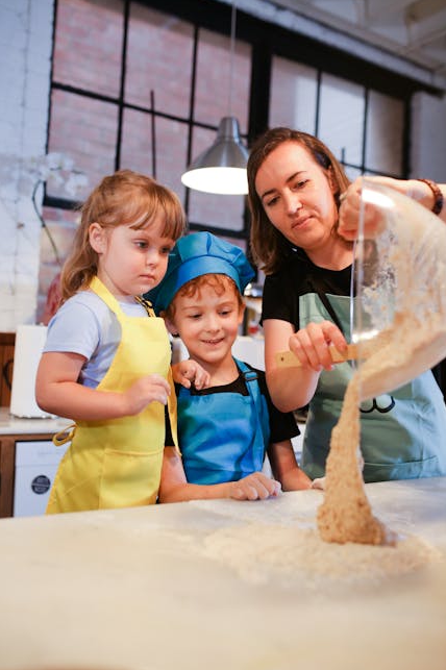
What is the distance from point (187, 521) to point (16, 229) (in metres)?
2.73

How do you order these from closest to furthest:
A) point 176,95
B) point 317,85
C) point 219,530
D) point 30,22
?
point 219,530 → point 30,22 → point 176,95 → point 317,85

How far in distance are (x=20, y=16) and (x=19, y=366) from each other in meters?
2.07

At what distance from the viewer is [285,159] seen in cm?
126

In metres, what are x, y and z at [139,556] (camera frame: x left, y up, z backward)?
(0.08, -0.22, -0.57)

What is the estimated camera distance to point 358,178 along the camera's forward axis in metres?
0.82

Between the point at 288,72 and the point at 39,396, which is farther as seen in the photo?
the point at 288,72

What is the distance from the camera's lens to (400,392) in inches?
46.7

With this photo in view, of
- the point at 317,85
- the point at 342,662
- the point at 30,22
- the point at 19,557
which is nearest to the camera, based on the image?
the point at 342,662

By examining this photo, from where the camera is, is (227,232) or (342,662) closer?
(342,662)

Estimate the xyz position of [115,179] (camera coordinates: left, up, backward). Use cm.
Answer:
(24, 34, -125)

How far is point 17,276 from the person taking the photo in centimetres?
310

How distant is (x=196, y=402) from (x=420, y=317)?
644 mm

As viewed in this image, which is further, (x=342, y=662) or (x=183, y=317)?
(x=183, y=317)

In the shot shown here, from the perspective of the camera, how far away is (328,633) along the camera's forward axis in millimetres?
428

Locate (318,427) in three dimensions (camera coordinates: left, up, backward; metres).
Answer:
(-0.21, -0.20, -1.26)

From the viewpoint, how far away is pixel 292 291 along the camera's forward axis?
1308mm

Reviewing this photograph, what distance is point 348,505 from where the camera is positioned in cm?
65

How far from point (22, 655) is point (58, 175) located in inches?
124

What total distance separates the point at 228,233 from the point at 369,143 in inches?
70.7

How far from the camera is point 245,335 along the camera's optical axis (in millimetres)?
3732

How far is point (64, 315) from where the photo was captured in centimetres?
111

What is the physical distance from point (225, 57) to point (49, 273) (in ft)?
6.76
